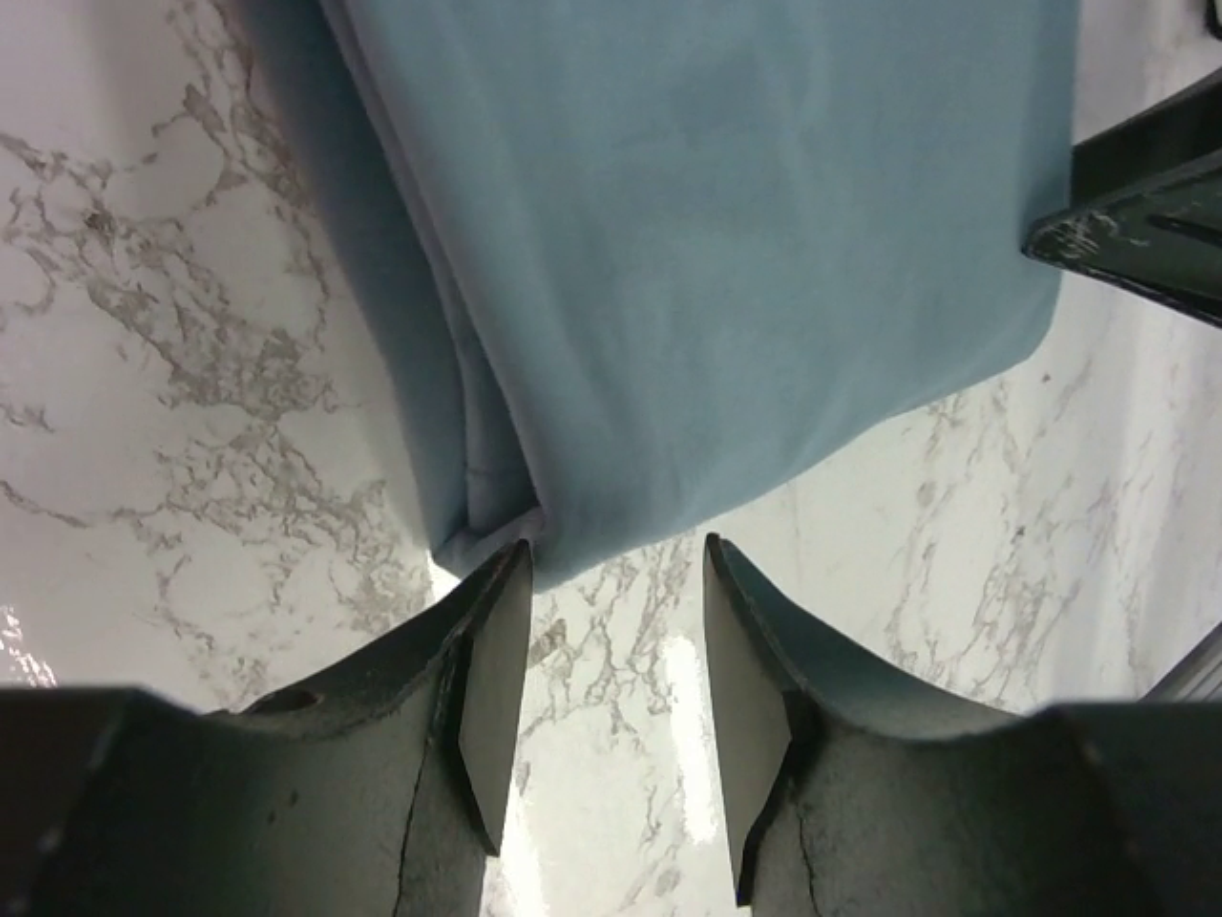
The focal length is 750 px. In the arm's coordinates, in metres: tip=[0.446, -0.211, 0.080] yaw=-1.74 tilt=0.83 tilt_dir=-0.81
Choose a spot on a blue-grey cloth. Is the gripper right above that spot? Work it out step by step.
Blue-grey cloth: pixel (663, 247)
Going straight down, the gripper lands at: (565, 529)
Error right in the image: about 0.029 m
Error up in the image: about 0.060 m
Image right, in the arm's axes = (cos(yaw), sin(yaw)) = (cos(-1.74), sin(-1.74)) = (-0.168, -0.986)
Image up, in the arm's axes = (-sin(yaw), cos(yaw)) = (0.986, -0.168)
Move = error right * image right + error up * image up = 0.029 * (-0.168, -0.986) + 0.060 * (0.986, -0.168) = (0.054, -0.039) m
Goal = tip + move = (0.446, -0.211) + (0.054, -0.039) = (0.500, -0.250) m
Distance to move = sqrt(0.054^2 + (-0.039)^2) = 0.067 m
Lined up (within 0.02 m)? 0.067 >= 0.02, so no
